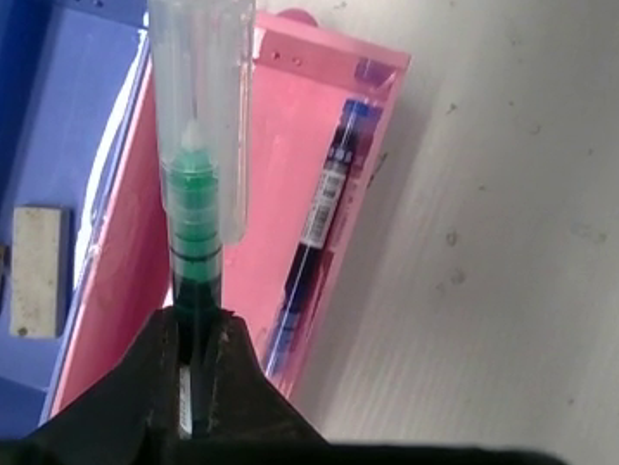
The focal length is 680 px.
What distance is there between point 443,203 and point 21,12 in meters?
0.180

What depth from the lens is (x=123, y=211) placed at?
0.215 metres

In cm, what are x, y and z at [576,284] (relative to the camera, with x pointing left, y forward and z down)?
(-10.3, 27.9, 2.1)

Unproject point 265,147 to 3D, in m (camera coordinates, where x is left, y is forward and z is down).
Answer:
(0.018, 0.270, -0.033)

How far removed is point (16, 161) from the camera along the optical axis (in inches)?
10.59

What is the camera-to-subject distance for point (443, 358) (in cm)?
28.2

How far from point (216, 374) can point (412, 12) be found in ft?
0.667

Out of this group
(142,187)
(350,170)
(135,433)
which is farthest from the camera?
(350,170)

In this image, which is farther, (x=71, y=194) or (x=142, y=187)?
(x=71, y=194)

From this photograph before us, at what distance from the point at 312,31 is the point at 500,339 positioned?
0.151 metres

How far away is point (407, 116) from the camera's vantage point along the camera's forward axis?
27.2cm

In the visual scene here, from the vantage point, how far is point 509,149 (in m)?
0.273

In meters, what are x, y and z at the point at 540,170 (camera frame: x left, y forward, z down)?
(-0.088, 0.274, -0.024)

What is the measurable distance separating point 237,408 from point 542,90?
0.220 metres

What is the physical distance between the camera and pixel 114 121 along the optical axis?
0.883 feet

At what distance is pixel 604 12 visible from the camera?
26.9 centimetres

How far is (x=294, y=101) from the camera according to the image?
26.8 cm

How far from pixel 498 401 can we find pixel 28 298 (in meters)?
0.196

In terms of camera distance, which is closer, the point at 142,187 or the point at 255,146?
the point at 142,187

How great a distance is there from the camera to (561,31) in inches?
10.60

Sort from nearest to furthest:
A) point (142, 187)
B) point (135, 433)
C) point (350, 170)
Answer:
point (135, 433) → point (142, 187) → point (350, 170)

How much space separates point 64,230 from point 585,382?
21.8cm

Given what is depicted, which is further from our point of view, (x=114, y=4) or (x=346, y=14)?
(x=346, y=14)
